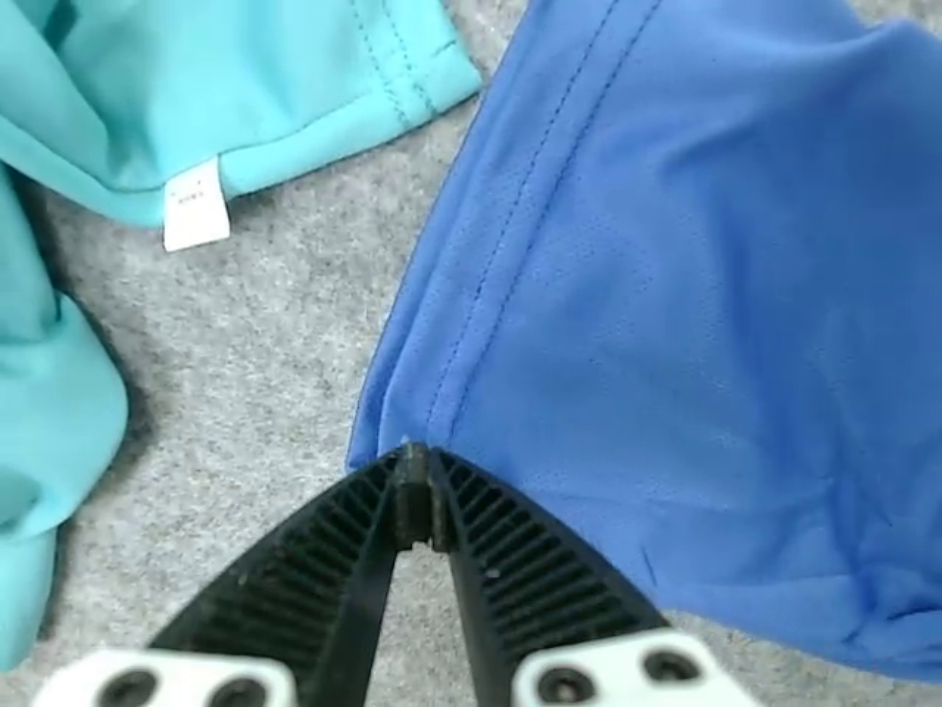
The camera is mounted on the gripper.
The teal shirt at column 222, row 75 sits 0.15 m from the camera.
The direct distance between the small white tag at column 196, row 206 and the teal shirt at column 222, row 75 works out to 0.03 m.
